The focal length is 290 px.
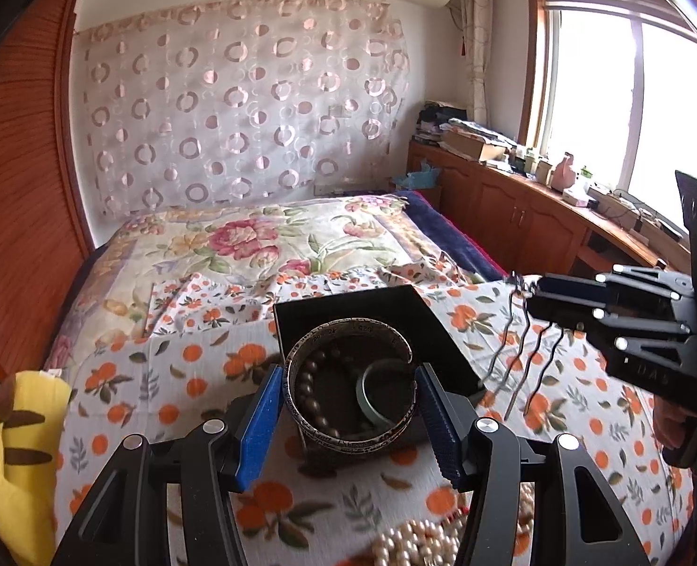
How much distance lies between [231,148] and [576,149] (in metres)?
2.229

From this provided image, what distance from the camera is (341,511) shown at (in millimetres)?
149

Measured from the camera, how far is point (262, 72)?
4.699 ft

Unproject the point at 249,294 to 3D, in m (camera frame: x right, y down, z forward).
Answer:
(-0.258, 0.027, 0.726)

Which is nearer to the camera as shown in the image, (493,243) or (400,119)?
(493,243)

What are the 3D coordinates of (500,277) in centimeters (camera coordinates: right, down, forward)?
(52.8, -2.4, 90.9)

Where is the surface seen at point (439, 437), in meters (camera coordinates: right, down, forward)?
(0.029, 0.048, 0.078)

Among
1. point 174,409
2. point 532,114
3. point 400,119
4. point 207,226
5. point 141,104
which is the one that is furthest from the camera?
point 400,119

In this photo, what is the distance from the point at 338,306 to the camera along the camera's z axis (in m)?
0.250

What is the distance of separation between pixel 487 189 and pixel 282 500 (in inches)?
68.06

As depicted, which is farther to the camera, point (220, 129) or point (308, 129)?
point (308, 129)

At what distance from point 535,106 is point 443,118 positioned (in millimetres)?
680

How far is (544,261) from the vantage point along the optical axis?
3.976 feet

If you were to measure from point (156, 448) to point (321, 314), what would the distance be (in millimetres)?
192

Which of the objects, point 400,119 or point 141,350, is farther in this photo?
point 400,119

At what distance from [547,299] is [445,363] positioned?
9.9cm

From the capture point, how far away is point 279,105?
160.7 cm

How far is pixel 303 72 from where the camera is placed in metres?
1.518

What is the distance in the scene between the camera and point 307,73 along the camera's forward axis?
5.017 feet

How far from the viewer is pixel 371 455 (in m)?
0.181

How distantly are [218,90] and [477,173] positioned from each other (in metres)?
1.686

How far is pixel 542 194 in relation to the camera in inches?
45.10

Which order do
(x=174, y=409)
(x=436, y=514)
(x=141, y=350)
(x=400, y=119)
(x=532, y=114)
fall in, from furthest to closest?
(x=400, y=119), (x=532, y=114), (x=141, y=350), (x=174, y=409), (x=436, y=514)
